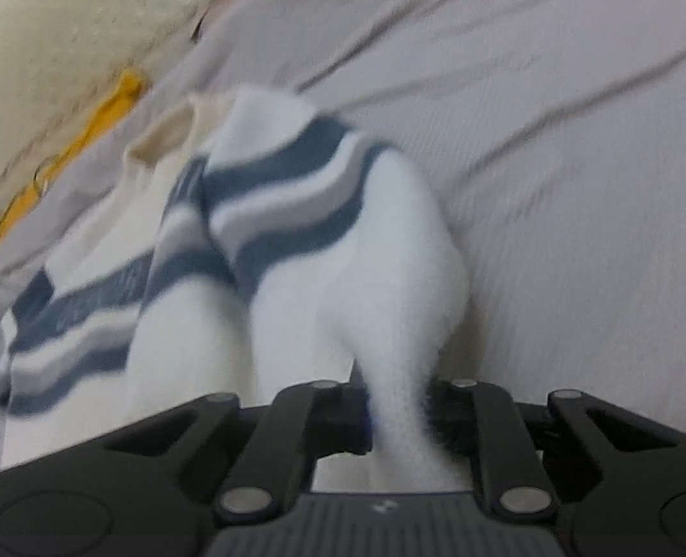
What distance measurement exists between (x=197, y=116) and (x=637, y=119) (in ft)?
1.605

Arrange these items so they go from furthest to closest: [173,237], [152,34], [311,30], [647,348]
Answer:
[152,34], [311,30], [173,237], [647,348]

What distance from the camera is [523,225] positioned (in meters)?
0.261

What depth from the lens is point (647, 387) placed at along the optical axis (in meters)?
0.173

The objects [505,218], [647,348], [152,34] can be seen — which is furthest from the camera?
[152,34]

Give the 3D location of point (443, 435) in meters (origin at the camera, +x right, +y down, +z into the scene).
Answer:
(0.021, 0.034, 0.098)

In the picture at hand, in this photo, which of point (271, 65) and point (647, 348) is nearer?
point (647, 348)

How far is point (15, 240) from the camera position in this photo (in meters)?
0.656

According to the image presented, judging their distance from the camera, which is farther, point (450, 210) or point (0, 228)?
point (0, 228)

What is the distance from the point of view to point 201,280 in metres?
0.313

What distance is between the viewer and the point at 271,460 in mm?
70

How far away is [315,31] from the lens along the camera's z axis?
22.64 inches

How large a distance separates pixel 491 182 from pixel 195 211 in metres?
0.219

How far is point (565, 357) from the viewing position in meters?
0.205

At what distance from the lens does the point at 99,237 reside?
56.7 cm

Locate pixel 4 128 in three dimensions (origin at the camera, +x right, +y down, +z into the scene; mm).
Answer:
(-824, -338, 878)

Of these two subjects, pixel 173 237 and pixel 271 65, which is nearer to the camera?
pixel 173 237

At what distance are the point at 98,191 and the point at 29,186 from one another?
0.530 metres

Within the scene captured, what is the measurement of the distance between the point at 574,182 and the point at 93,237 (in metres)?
0.569

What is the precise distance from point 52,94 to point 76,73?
0.079 meters

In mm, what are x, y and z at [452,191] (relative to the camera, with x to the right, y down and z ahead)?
(72, -57, 304)

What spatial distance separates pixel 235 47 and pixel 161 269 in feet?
1.397

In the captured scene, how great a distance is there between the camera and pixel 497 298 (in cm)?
24.2
